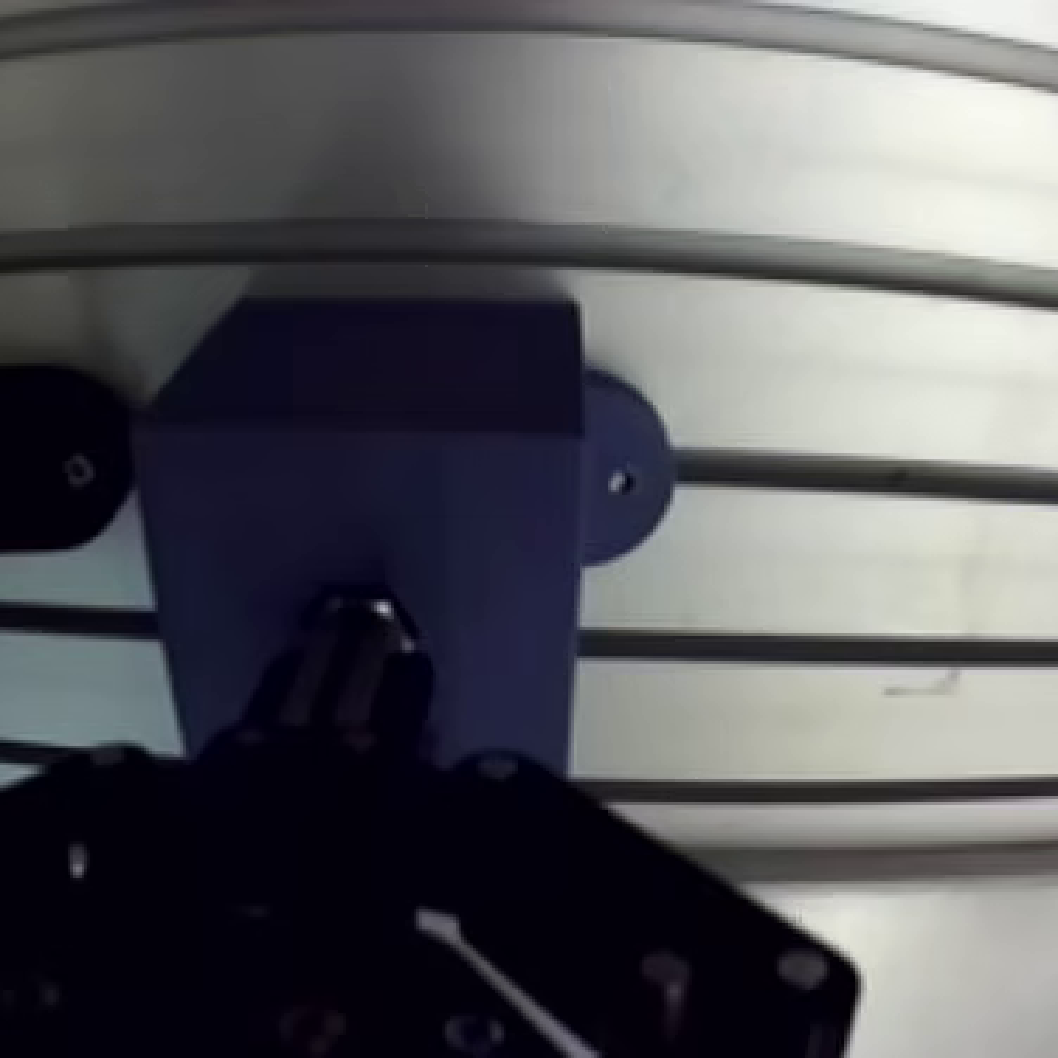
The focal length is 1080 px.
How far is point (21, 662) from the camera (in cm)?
27.4
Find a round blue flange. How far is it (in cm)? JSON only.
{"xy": [626, 434], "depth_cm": 23.2}
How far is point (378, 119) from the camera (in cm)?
20.5
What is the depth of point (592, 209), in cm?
21.5
